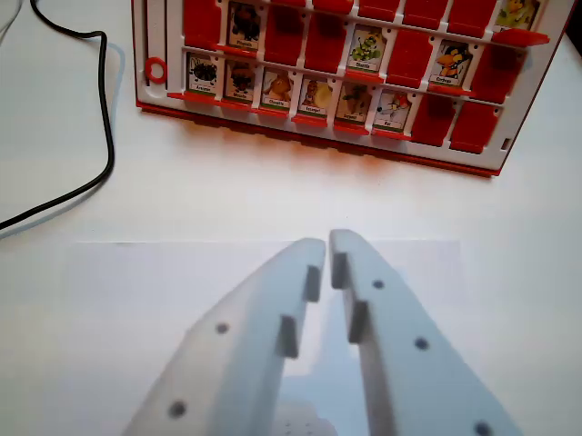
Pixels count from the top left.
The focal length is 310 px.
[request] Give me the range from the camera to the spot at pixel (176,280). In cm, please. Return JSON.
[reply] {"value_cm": 22.8}
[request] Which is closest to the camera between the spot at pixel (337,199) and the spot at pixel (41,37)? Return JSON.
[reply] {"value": "spot at pixel (337,199)"}
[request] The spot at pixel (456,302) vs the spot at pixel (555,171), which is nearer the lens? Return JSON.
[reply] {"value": "spot at pixel (456,302)"}
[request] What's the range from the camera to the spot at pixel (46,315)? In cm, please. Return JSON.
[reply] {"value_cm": 21.4}
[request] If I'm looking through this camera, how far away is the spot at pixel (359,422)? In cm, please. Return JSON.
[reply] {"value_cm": 19.5}
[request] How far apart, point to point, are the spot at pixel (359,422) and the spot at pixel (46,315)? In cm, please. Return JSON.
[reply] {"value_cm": 21.8}
